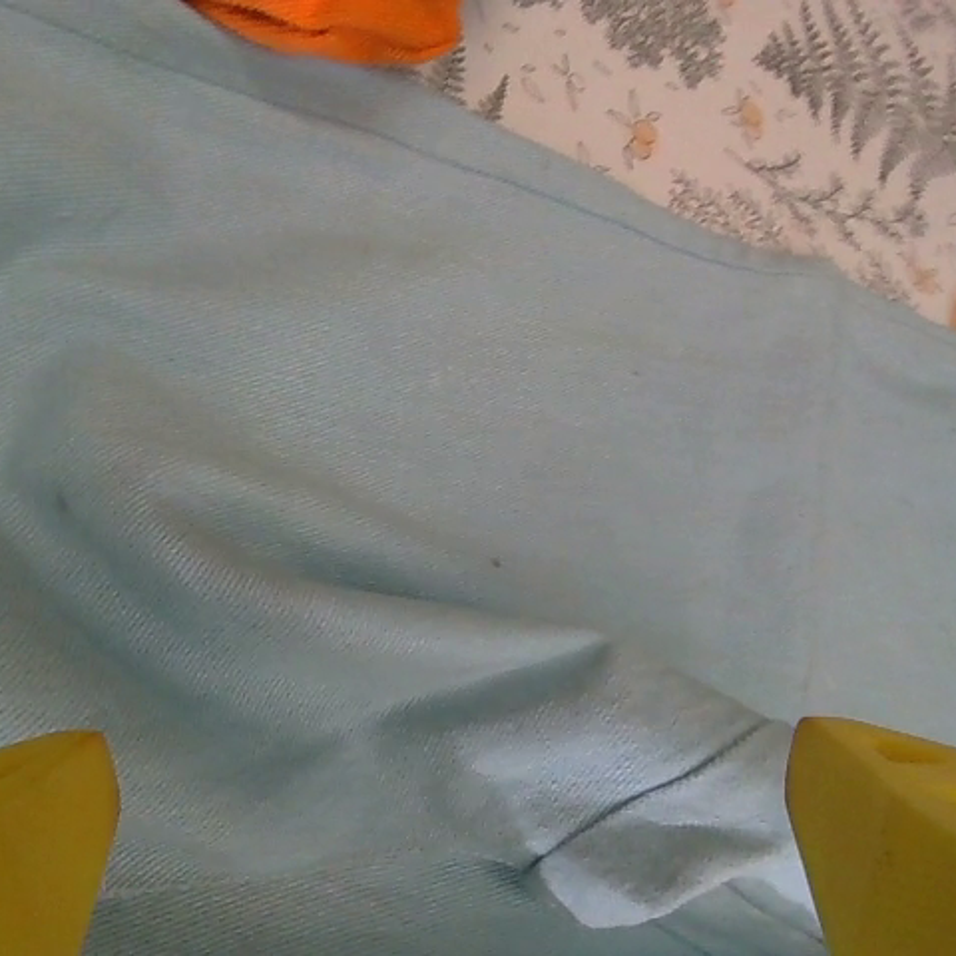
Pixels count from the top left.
To tow the cloth seen at x=261, y=423 toward the nearer side edge of the picture, do you pull it right?
=> no
Should the camera swing right or left to bring the cloth seen at x=261, y=423 toward the centre of the view?
=> left
